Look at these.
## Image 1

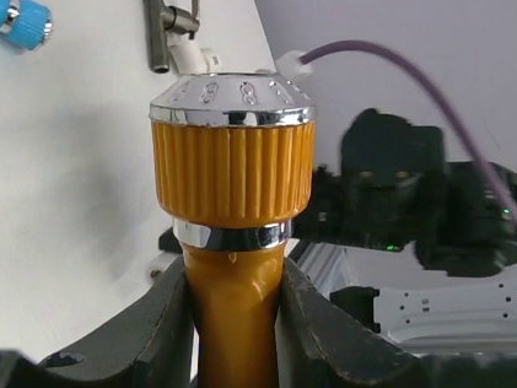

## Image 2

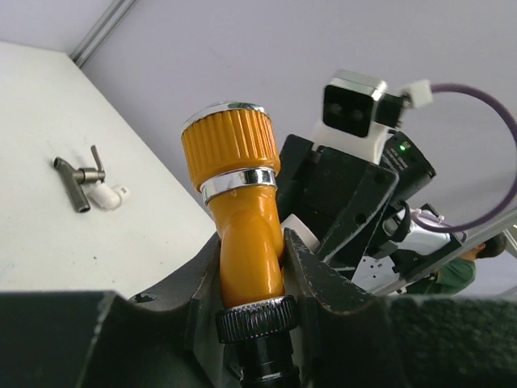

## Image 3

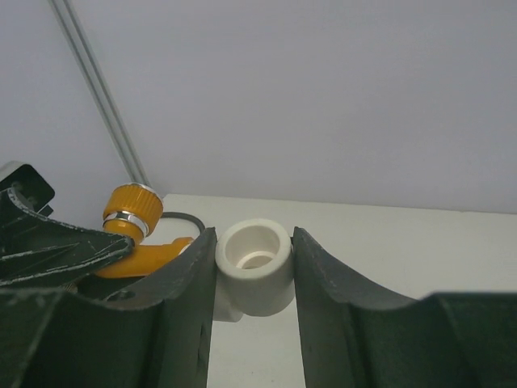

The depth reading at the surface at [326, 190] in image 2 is 0.248m.
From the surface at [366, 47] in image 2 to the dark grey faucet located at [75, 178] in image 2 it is 0.664m.
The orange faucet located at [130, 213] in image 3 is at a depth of 0.210m.
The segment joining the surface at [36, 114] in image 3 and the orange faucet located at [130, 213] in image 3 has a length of 0.524m.
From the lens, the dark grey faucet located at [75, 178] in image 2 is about 0.535m away.
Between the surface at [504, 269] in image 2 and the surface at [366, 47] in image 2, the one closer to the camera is the surface at [366, 47] in image 2.
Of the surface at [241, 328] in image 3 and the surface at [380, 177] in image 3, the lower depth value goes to the surface at [241, 328] in image 3.
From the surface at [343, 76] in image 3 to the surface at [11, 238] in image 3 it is 0.504m.
